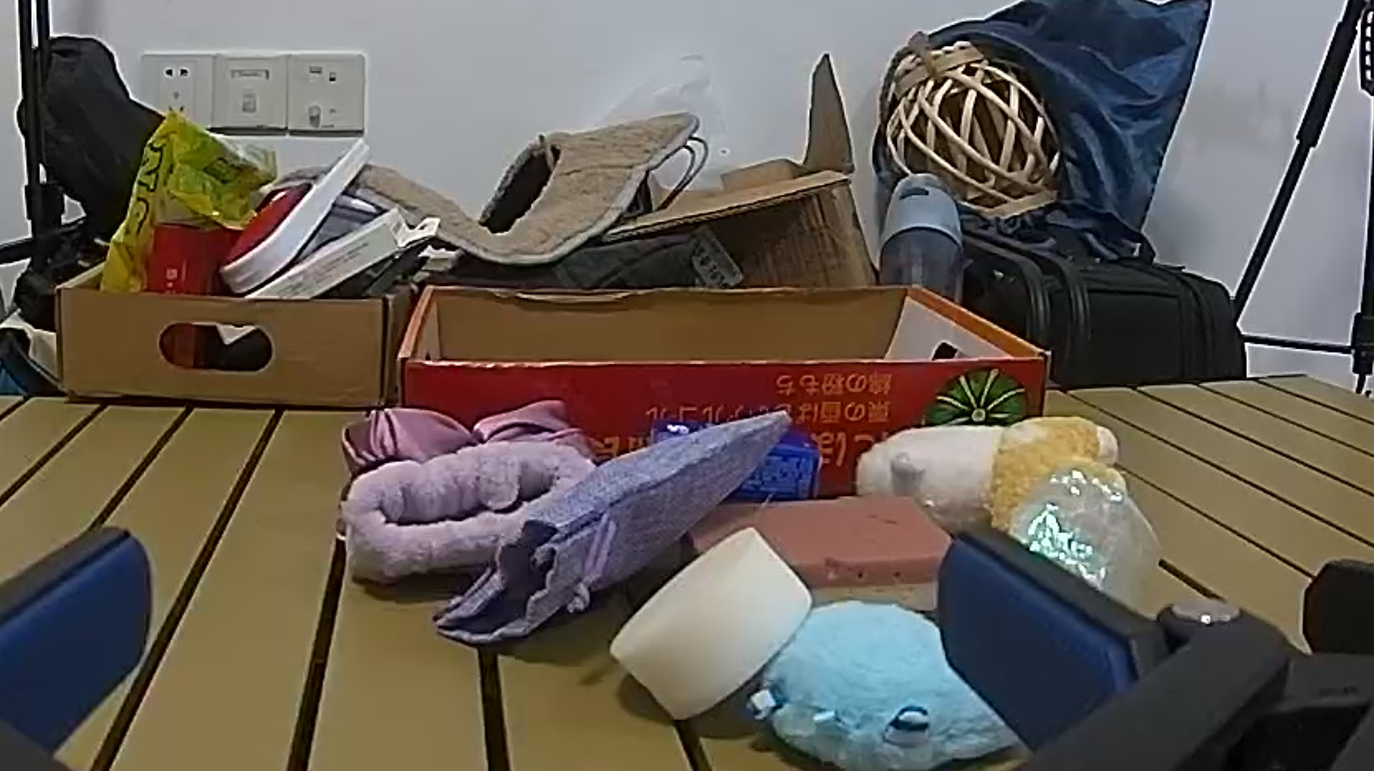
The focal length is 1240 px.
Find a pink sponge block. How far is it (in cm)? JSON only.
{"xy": [853, 546], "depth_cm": 44.5}
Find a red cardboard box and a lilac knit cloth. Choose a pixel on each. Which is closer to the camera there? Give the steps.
Red cardboard box: at (863, 368), depth ≈ 58.9 cm
Lilac knit cloth: at (641, 502), depth ≈ 42.3 cm
Depths: 42.3 < 58.9
Closer to the camera: lilac knit cloth
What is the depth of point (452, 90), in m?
1.367
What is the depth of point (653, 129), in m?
1.099
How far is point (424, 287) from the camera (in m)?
0.795
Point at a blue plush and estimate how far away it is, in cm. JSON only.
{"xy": [863, 689], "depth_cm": 32.5}
